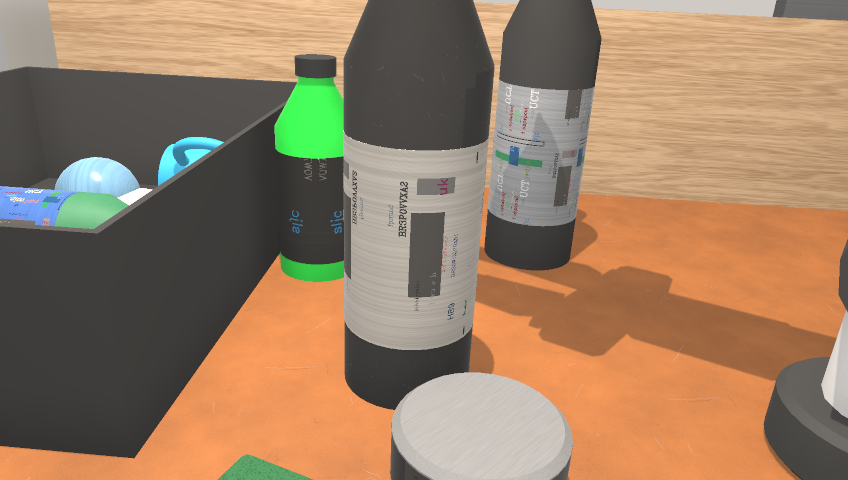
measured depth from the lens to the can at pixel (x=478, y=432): 30cm
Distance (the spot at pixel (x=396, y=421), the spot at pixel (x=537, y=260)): 27cm
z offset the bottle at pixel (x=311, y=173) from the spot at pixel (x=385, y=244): 15cm
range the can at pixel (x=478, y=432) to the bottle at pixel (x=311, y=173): 25cm
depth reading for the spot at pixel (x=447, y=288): 34cm
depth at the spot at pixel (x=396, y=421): 30cm
